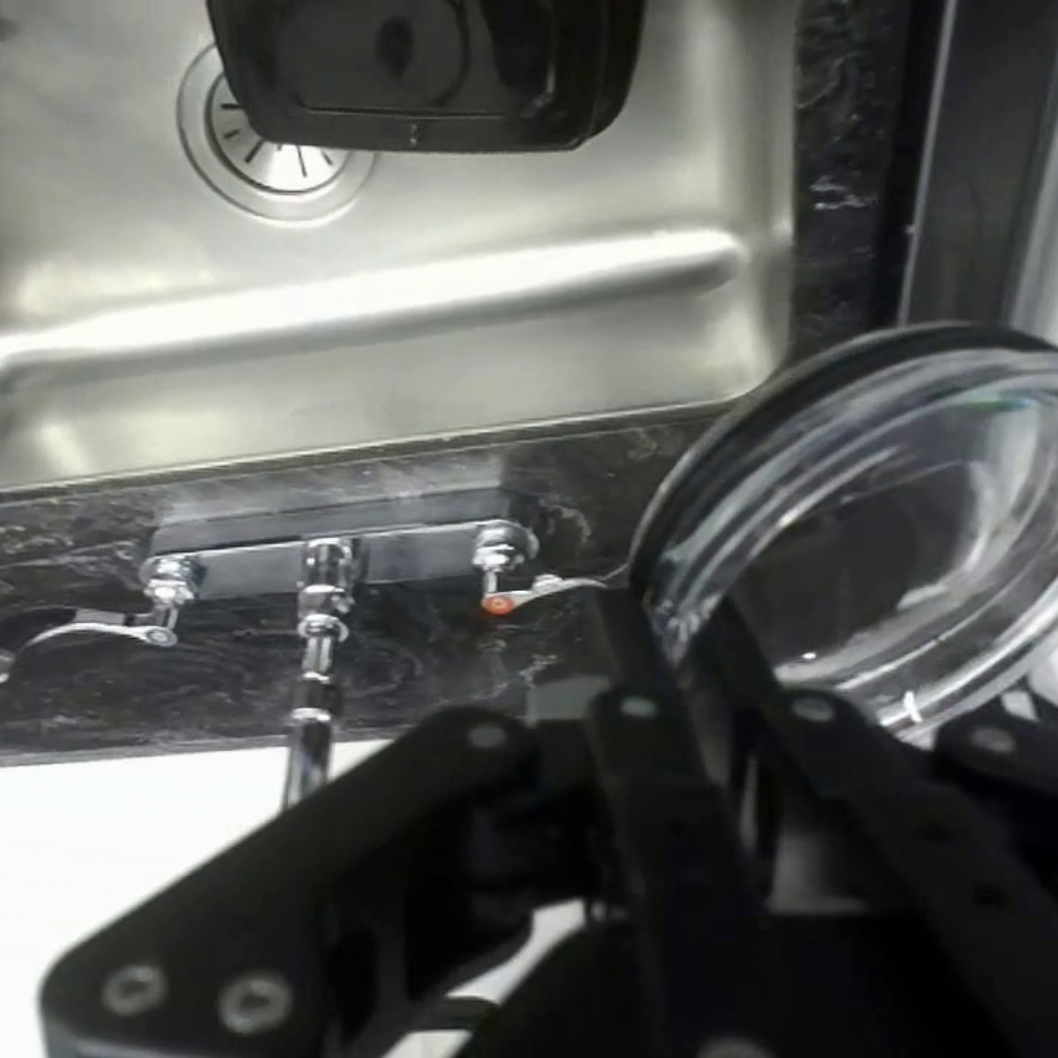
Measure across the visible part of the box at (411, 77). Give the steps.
True size ≈ 21.7 cm
Opposite edges: (227, 77), (632, 77)
Size in the image = 632 − 227 = 405 px
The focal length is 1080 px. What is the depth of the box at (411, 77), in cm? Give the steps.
Depth = focal length × true size ÷ size in the image = 1080 × 21.7 ÷ 405 = 57.9 cm
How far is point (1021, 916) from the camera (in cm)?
8.5
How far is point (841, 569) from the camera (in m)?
0.185
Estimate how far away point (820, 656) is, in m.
0.193
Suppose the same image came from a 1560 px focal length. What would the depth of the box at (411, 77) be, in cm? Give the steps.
Depth = focal length × true size ÷ size in the image = 1560 × 21.7 ÷ 405 = 83.6 cm
